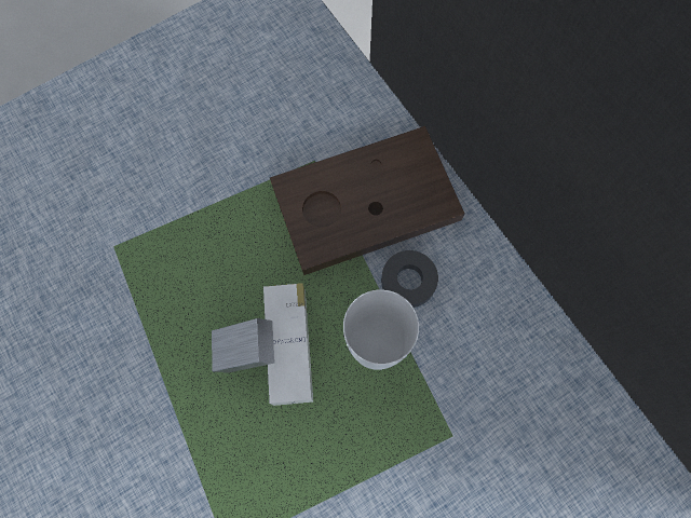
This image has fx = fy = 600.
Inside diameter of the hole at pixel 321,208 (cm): 5 centimetres
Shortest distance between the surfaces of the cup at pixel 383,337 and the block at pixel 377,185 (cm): 7 centimetres
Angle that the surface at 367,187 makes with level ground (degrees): 0 deg
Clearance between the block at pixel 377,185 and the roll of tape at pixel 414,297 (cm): 2 centimetres
